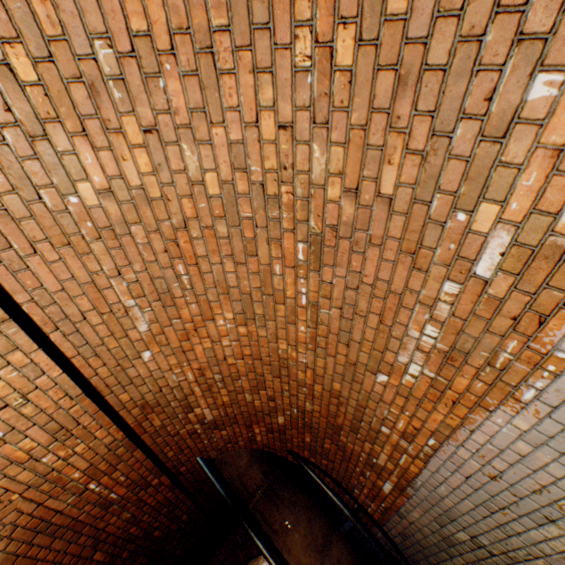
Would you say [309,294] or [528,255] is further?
[309,294]

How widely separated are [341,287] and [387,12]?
1.43 meters

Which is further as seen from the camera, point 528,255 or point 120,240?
point 120,240

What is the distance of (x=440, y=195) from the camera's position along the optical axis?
4.47ft

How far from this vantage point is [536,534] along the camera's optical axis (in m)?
2.13

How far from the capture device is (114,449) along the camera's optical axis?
9.78 ft

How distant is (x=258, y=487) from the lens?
419cm

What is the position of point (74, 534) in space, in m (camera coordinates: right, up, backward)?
(-2.35, -2.85, -3.21)

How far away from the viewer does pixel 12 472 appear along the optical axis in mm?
2275

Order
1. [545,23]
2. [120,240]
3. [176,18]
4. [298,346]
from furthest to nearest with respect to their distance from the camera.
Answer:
[298,346]
[120,240]
[176,18]
[545,23]

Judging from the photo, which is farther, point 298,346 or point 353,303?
point 298,346

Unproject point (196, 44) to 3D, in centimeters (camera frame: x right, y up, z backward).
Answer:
(-40, 110, -132)

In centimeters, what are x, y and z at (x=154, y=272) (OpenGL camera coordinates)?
(-97, 7, -216)

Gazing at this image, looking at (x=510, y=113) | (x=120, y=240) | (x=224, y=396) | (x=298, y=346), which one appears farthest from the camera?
(x=224, y=396)

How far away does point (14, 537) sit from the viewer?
8.53 ft

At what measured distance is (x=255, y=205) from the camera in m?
1.81

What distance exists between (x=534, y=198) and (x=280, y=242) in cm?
131

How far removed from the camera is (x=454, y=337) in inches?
68.6

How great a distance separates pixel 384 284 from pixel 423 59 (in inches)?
45.2

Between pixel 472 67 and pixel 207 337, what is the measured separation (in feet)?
8.39

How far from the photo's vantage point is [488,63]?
3.38ft

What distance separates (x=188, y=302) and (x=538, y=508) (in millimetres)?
2979

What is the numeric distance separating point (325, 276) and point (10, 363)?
7.32 feet
